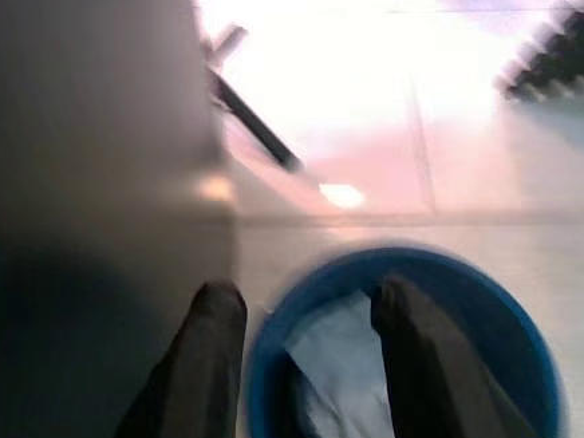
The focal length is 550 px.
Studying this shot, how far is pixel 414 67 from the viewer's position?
1.014 metres

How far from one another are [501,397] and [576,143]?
0.975 metres

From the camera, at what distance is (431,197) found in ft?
2.873

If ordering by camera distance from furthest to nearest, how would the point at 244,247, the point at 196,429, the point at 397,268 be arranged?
the point at 244,247, the point at 397,268, the point at 196,429

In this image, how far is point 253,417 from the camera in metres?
0.477

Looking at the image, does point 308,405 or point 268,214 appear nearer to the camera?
point 308,405

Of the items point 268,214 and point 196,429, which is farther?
point 268,214

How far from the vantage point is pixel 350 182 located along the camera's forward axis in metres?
0.891

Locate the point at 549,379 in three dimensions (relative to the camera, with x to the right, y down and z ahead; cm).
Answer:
(23.5, 14.7, 50.5)

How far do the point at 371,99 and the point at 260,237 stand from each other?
334mm

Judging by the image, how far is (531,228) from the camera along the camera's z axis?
2.795 feet

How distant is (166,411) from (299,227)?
0.784 metres

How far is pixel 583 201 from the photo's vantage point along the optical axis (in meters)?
0.876

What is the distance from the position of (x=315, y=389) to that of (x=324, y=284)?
11.3cm

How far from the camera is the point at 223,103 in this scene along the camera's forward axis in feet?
3.004

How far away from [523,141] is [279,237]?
0.446 metres

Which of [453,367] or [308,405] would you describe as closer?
[453,367]

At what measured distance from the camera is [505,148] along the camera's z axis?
0.923 m

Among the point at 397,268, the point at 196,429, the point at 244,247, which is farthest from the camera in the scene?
the point at 244,247

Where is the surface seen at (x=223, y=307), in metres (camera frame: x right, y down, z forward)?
(-0.012, 0.015, 0.091)

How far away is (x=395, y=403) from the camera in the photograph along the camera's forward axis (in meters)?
0.092

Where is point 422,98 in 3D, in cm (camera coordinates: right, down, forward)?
(23.0, -21.4, 97.7)

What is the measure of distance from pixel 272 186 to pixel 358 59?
12.67 inches
